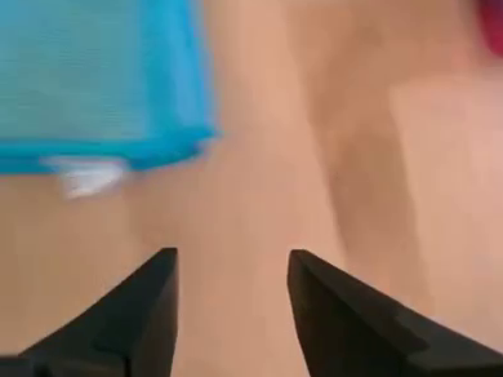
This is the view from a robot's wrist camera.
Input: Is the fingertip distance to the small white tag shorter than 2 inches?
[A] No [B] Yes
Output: [A] No
